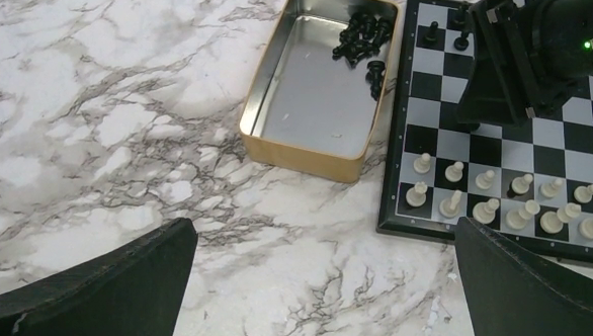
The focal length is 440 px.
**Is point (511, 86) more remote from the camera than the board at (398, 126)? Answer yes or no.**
No

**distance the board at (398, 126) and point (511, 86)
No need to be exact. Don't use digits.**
Five inches

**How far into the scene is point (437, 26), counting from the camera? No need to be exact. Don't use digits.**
Nineteen inches

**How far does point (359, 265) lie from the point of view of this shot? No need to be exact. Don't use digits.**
Fifteen inches

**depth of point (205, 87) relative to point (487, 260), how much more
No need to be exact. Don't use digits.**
Fourteen inches

